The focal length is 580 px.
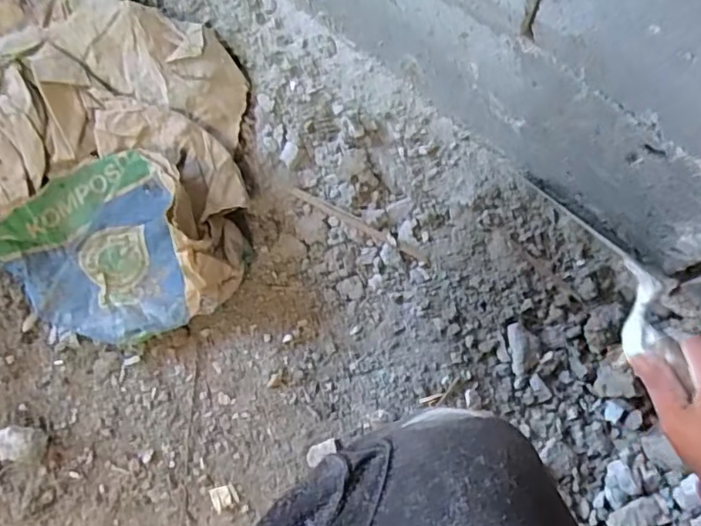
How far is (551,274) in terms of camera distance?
1.650ft

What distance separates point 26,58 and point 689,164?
1.865ft

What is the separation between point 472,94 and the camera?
1.515 ft

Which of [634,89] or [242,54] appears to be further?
[242,54]

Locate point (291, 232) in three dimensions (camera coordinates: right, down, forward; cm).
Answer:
(-5.5, -2.9, 55.9)

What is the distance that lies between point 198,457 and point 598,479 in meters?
0.351

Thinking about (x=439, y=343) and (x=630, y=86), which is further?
(x=439, y=343)

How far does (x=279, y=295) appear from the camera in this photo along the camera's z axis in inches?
21.37

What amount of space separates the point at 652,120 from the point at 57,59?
1.692 ft

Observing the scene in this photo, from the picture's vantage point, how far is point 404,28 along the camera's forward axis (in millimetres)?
454

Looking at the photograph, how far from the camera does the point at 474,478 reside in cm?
27.5

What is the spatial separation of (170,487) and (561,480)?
33.9 cm

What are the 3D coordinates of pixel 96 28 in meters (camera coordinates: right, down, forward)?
(-0.242, -0.224, 0.575)

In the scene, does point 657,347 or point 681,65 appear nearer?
point 681,65

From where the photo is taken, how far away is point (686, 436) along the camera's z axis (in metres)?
0.367

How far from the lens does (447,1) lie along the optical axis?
0.392 m

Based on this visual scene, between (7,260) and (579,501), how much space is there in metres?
0.545

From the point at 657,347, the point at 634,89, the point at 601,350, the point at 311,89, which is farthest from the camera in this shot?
the point at 311,89

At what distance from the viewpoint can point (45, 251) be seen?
544 mm

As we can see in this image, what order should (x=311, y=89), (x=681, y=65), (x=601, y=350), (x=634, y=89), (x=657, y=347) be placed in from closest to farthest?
(x=681, y=65) → (x=634, y=89) → (x=657, y=347) → (x=601, y=350) → (x=311, y=89)

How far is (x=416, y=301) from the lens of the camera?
20.66 inches

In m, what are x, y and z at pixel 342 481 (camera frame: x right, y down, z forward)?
(-0.004, 0.108, 0.286)

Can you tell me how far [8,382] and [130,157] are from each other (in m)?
0.233
